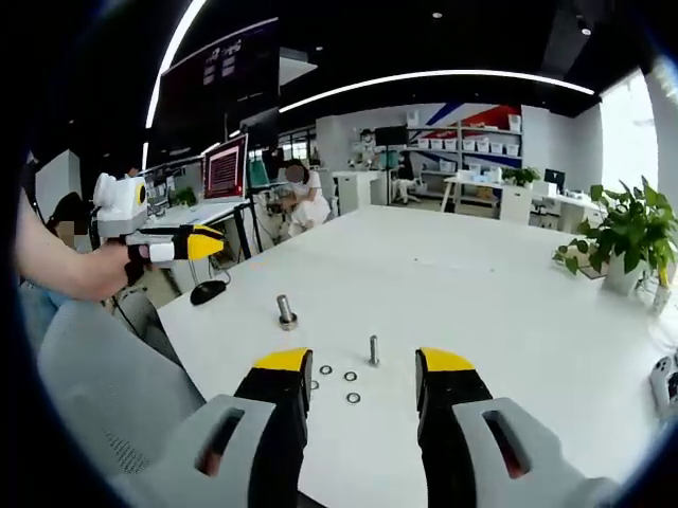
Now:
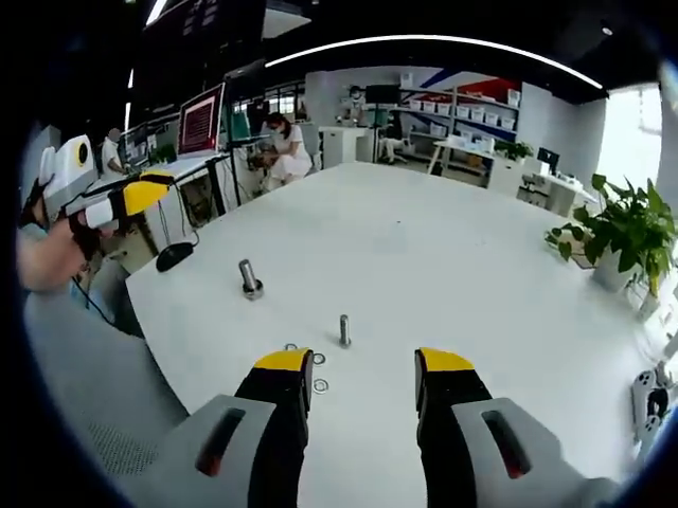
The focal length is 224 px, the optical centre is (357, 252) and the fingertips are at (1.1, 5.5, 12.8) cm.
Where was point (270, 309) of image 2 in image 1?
[304, 337]
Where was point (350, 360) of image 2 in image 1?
[379, 377]
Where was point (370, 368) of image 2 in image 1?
[397, 382]
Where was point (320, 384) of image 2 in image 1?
[353, 397]
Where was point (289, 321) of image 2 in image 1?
[323, 345]
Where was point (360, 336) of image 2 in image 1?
[390, 356]
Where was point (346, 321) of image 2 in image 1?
[376, 341]
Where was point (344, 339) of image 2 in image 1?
[374, 358]
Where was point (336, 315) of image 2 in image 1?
[366, 337]
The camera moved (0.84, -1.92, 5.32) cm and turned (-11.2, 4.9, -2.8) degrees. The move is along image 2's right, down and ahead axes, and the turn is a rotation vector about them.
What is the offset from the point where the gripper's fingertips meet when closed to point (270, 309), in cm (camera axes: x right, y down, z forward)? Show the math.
In image 1: (304, 337)
Lens distortion: too large to triangulate
Estimated depth ≈ 33.2 cm
Right of the camera ≈ -14.0 cm
Down from the camera ≈ 9.2 cm
Offset = (right, down, depth) − fingertips = (-14.0, 9.2, 33.2) − (1.1, 5.5, 12.8) = (-15.1, 3.7, 20.4) cm
Would the fingertips close on that exact spot? no
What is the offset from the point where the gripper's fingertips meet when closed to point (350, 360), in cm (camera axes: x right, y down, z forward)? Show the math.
In image 1: (379, 377)
Lens distortion: too large to triangulate
Estimated depth ≈ 26.8 cm
Right of the camera ≈ -1.0 cm
Down from the camera ≈ 14.2 cm
Offset = (right, down, depth) − fingertips = (-1.0, 14.2, 26.8) − (1.1, 5.5, 12.8) = (-2.1, 8.7, 14.0) cm
Would the fingertips close on that exact spot? no
